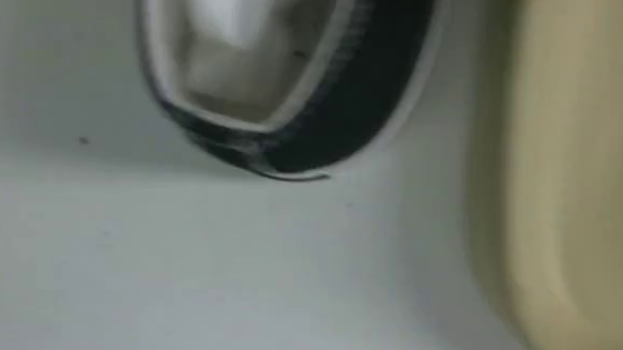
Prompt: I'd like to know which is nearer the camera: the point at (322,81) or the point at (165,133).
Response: point at (322,81)

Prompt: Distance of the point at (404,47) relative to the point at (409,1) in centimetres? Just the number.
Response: 1.1

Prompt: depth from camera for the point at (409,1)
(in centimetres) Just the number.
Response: 24.6

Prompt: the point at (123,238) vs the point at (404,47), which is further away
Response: point at (123,238)

